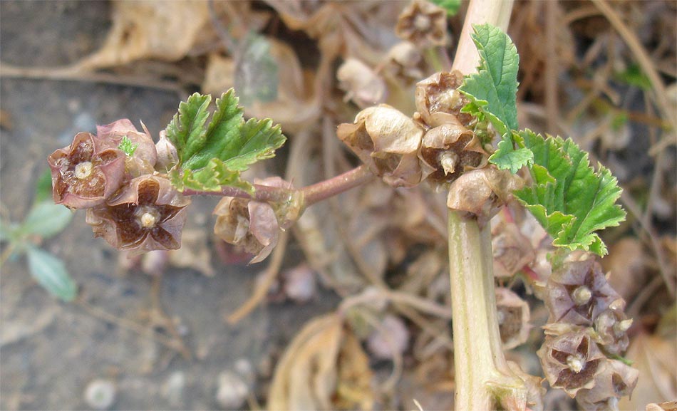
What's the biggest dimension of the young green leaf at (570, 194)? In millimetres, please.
16 mm

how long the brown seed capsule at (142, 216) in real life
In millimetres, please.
11 mm

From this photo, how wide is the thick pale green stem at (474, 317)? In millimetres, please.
5 mm

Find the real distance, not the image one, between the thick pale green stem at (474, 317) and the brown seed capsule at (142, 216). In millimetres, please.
39 mm

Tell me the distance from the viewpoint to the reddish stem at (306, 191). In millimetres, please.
102 mm

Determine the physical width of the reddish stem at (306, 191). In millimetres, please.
2 mm

